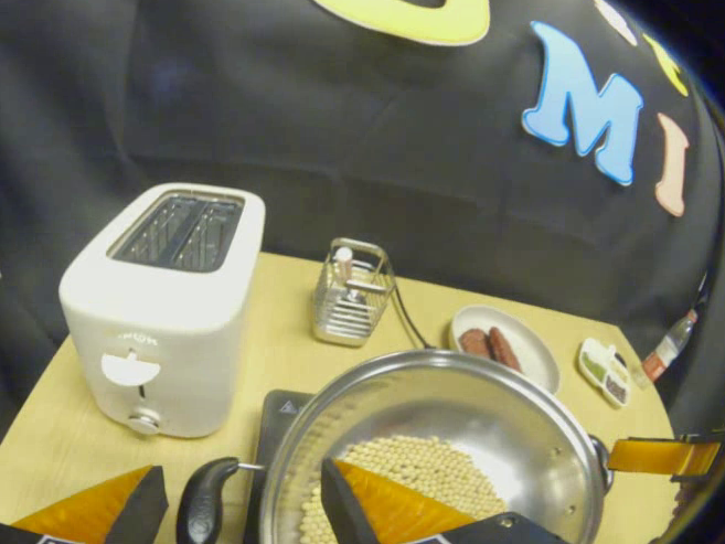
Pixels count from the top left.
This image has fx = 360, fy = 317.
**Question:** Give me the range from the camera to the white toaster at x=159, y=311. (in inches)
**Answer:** 6.9 inches

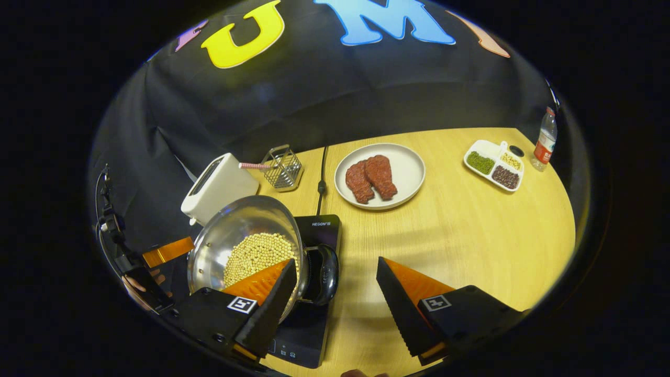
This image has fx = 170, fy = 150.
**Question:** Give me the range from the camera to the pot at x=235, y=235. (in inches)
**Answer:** 10.8 inches

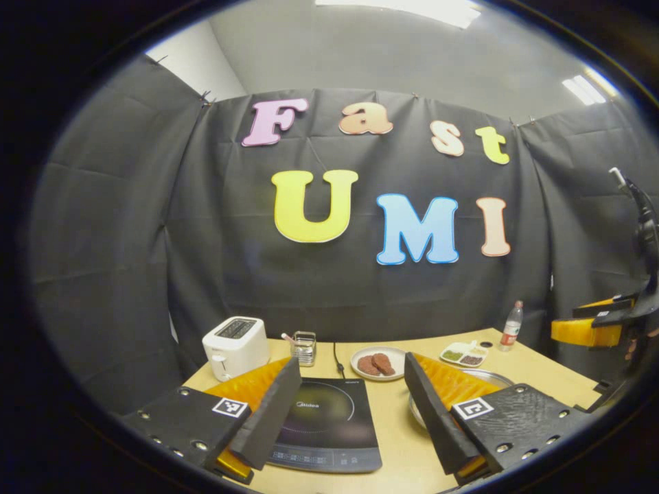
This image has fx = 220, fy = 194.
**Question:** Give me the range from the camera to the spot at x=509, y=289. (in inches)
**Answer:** 33.9 inches

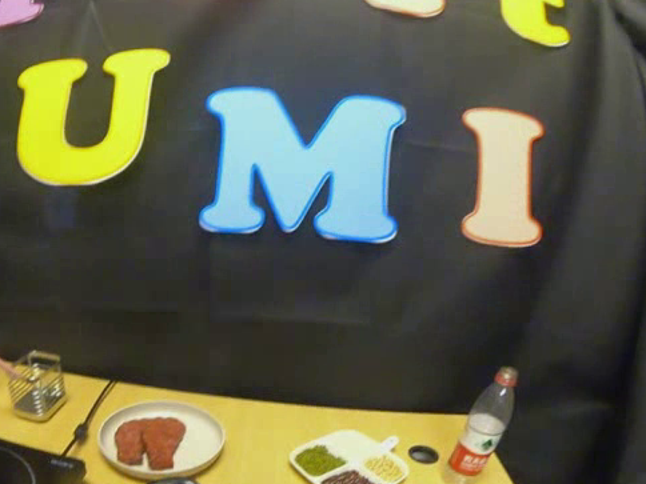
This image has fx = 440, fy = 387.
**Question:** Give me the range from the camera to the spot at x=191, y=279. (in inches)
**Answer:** 30.0 inches

